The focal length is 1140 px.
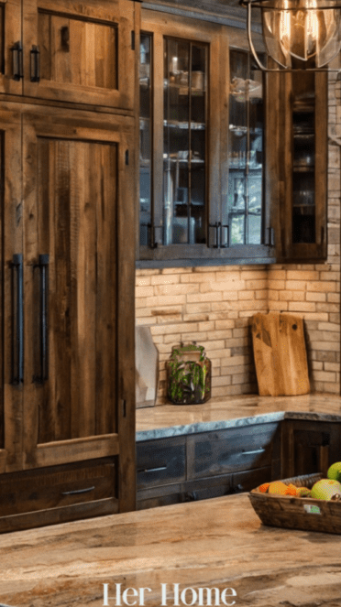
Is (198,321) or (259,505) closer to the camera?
(259,505)

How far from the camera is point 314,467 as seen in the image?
18.2 feet

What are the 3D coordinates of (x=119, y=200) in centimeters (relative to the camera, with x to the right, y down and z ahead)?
(-20, -42, 461)

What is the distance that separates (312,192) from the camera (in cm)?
602

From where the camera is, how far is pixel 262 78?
19.3ft

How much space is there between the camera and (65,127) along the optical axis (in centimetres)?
437

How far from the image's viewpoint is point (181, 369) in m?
5.79

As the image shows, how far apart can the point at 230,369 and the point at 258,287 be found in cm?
52

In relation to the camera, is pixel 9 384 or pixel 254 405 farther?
pixel 254 405

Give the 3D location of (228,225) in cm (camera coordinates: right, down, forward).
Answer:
(29, -39, 566)

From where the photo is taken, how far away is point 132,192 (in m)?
4.65

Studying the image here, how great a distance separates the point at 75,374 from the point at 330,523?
1692mm

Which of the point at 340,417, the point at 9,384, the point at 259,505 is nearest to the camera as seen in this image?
the point at 259,505

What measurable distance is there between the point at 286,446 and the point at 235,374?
28.9 inches

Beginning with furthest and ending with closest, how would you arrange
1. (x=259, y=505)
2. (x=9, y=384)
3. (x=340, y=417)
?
(x=340, y=417), (x=9, y=384), (x=259, y=505)

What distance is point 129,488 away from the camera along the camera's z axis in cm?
469

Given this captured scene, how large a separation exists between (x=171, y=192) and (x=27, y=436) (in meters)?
1.58

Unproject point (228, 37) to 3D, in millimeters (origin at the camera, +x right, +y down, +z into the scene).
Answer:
(285, -1302, 5595)

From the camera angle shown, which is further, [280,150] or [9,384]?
[280,150]

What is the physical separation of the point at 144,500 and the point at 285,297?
6.05 feet

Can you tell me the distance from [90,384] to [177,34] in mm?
1803

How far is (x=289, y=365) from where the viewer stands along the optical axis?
20.3 feet

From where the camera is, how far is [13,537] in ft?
9.85
